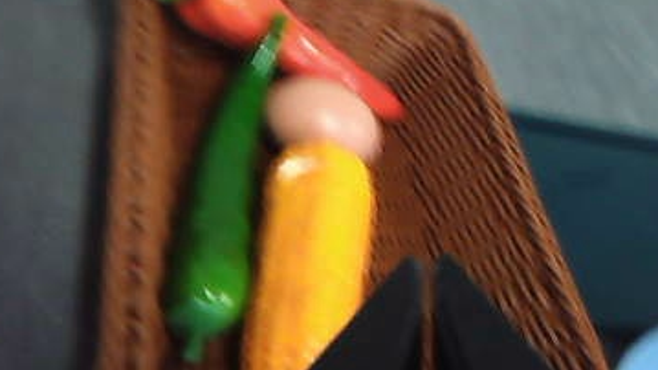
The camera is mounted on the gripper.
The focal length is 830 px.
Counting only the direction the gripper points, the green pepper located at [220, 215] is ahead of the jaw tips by 195 millimetres.
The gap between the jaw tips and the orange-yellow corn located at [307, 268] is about 213 millimetres.
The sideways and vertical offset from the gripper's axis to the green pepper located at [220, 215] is 86 millimetres left and 100 millimetres down.
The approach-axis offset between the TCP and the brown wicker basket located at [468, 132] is 308 millimetres.
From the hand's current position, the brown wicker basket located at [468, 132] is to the right.
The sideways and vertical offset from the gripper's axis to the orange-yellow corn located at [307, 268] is 48 millimetres left and 112 millimetres down.
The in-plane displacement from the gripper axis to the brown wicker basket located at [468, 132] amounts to 21 millimetres right and 114 millimetres down.
